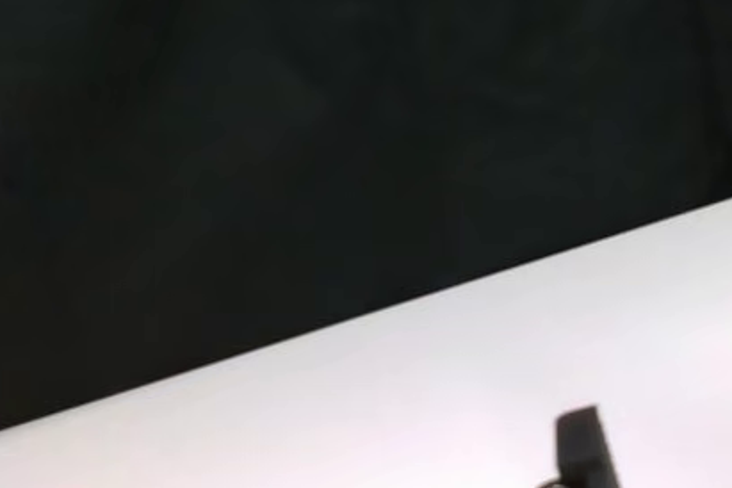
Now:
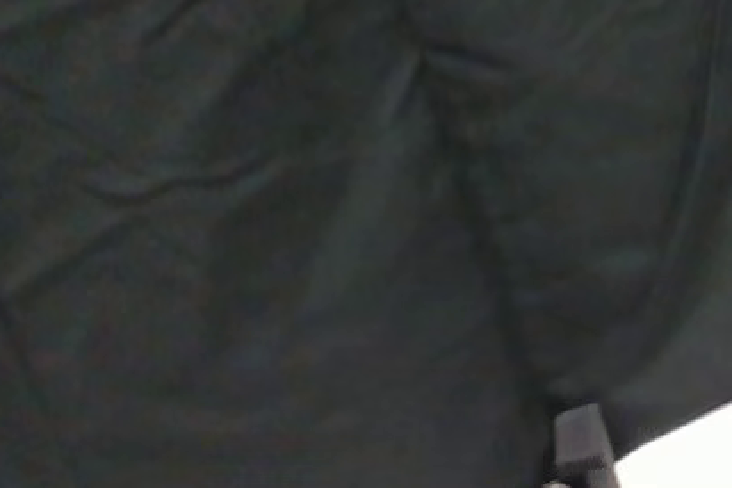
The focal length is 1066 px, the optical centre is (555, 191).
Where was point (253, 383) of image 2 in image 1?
[530, 76]
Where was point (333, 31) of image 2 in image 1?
out of view
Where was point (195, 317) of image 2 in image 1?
[501, 27]
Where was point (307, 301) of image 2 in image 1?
[569, 31]
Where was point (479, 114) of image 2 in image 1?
out of view
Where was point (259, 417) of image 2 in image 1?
[530, 98]
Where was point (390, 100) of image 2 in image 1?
out of view
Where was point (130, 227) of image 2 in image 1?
out of view
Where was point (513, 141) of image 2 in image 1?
out of view
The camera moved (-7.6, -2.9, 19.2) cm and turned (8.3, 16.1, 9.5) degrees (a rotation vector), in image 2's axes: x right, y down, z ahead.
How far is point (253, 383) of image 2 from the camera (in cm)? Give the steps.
Same point in image 1: (530, 76)
Lens distortion: small
With the camera's turn undone = (530, 76) rotated by (-8.3, -16.1, -9.5) degrees = (215, 261)
Shift in y = 261 - 383 = -122 px
Pixels from centre = 261 - 191 = 70 px
Depth = (focal length * move down - pixels from centre * move ahead) / shift = (1066 * (-2.9) - 70 * 19.2) / (-122) = (-3091.4 - 1344) / (-122) = -4435.4 / (-122) = 36.4 cm
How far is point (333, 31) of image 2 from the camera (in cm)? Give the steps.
Same point in image 1: out of view, so can't triangulate
Depth by eye ≈ 38.2 cm
